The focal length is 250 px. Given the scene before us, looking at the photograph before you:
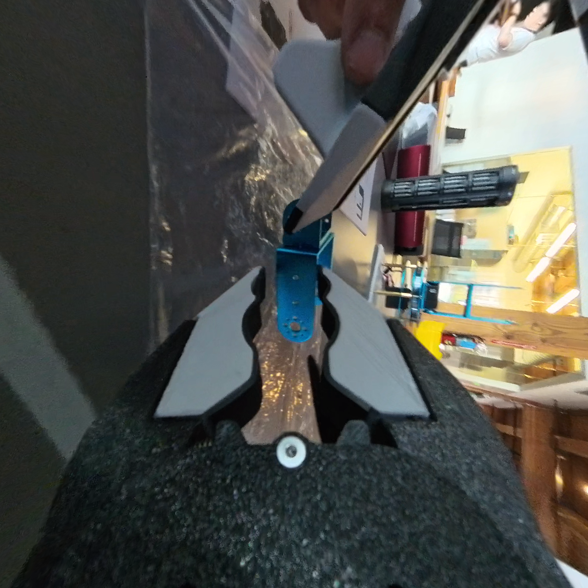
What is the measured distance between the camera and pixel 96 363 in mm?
89

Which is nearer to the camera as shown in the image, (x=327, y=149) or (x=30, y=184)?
(x=30, y=184)

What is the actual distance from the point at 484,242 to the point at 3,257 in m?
5.223

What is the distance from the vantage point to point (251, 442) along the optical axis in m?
0.174

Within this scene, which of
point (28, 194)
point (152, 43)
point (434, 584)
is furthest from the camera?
point (152, 43)

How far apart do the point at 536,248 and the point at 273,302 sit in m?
5.440

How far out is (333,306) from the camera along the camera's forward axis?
10.1 cm

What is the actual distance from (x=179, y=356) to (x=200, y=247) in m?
0.061

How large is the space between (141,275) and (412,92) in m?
0.124

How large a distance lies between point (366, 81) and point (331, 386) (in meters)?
0.119

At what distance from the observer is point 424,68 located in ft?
0.275

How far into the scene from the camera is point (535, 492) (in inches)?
173.75

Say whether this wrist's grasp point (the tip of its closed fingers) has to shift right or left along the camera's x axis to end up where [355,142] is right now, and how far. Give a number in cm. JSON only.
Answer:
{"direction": "right", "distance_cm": 2.6}

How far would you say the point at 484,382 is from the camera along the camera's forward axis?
4.794m

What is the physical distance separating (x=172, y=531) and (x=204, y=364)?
1.56 inches

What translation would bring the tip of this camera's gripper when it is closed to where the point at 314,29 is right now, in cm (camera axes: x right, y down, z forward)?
(1.7, -18.9, 3.8)

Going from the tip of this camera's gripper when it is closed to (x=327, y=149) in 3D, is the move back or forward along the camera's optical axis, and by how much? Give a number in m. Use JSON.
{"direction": "back", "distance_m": 0.040}

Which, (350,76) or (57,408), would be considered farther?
(350,76)

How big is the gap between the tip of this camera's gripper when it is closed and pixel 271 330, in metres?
0.053

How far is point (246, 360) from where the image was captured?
7.7 centimetres

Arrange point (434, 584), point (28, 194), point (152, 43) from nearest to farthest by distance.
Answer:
point (434, 584)
point (28, 194)
point (152, 43)

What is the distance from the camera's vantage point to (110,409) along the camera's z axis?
0.209 ft

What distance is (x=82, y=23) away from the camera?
0.076m

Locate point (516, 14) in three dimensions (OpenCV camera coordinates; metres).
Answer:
(2.181, -2.743, 2.422)

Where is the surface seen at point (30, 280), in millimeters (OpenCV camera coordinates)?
(-77, -4, 73)

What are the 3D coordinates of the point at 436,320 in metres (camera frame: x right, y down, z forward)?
(1.404, 0.257, 2.425)

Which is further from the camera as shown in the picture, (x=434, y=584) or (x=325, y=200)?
(x=325, y=200)
